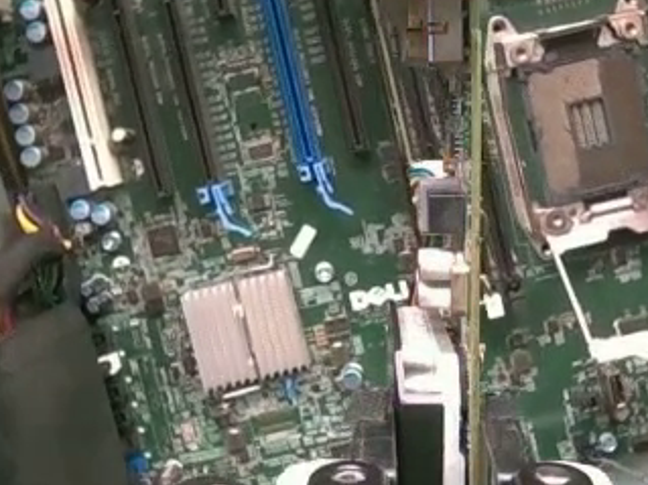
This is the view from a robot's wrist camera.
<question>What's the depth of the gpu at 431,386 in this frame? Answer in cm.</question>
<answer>14.3</answer>
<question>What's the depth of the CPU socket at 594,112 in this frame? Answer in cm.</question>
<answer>32.0</answer>
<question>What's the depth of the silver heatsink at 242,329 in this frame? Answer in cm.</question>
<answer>33.2</answer>
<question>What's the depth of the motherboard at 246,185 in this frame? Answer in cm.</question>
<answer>33.2</answer>
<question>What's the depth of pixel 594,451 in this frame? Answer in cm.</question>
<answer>33.8</answer>
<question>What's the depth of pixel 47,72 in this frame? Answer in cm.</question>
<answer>32.5</answer>
